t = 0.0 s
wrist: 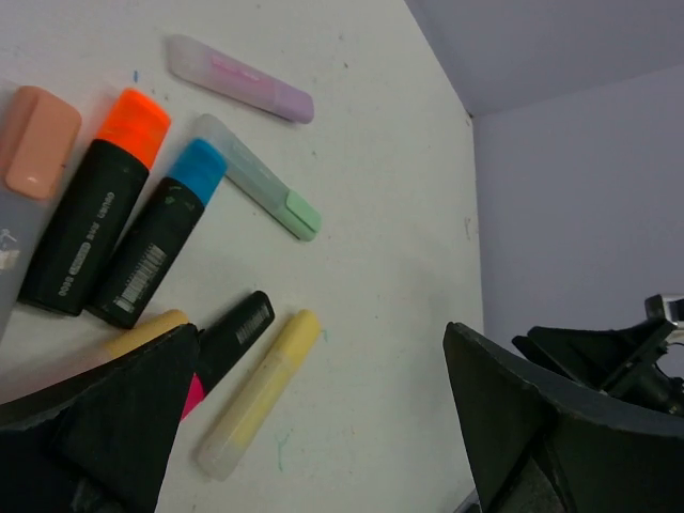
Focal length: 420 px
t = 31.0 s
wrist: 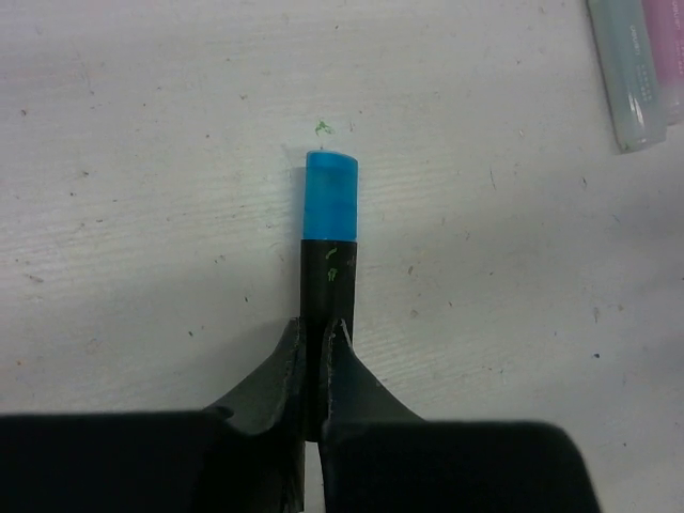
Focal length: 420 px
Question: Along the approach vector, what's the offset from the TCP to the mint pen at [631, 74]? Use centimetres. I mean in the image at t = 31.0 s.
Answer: 11.5 cm

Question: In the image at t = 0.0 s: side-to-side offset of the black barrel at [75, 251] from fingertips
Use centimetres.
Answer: Left: 10.0 cm

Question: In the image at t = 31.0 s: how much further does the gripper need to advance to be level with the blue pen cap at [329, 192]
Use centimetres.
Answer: 3.7 cm

